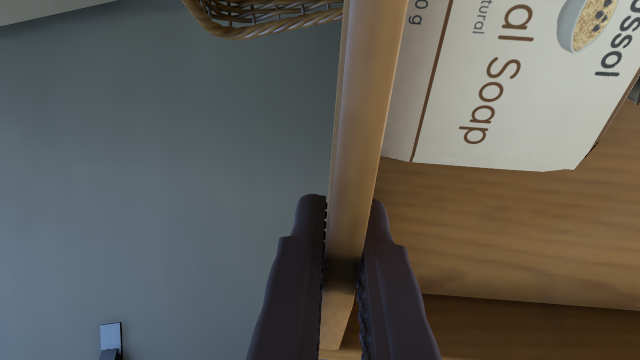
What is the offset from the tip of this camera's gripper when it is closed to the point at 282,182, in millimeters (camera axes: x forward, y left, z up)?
(273, 49, 12)

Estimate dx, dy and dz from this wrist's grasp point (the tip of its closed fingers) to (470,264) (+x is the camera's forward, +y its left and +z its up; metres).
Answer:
(0.032, -0.066, -0.027)

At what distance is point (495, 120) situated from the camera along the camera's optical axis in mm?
108

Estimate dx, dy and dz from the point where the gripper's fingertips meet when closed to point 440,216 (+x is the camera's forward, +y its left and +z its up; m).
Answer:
(0.012, -0.045, -0.002)

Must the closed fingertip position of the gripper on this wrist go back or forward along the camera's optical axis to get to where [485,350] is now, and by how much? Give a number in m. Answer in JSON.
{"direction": "forward", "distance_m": 0.027}

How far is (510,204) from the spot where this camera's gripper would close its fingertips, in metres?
0.073

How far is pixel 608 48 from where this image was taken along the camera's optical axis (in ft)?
0.307

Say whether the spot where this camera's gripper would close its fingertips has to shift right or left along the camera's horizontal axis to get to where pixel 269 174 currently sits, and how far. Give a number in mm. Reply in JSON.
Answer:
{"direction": "left", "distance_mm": 64}

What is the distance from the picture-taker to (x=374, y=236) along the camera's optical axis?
13.2 centimetres

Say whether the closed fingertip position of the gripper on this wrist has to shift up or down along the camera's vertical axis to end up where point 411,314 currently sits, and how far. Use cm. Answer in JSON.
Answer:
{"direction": "down", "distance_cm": 1.8}

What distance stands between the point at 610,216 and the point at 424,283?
88mm

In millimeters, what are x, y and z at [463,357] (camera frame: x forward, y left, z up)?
(192, -68, -84)

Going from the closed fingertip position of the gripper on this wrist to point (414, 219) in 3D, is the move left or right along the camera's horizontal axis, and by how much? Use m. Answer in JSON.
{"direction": "right", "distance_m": 0.034}

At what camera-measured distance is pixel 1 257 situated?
0.469 m

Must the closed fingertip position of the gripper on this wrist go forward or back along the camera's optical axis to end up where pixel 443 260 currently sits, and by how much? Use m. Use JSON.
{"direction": "forward", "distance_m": 0.031}

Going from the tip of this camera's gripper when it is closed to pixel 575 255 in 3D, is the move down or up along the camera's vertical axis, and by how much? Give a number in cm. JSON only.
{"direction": "down", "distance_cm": 2.1}

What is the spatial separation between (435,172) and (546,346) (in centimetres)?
11.1

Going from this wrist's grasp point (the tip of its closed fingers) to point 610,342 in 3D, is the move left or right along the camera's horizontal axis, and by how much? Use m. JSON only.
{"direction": "right", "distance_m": 0.136}

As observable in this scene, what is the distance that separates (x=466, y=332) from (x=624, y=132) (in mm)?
114

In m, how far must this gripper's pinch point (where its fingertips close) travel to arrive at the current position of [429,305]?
0.084
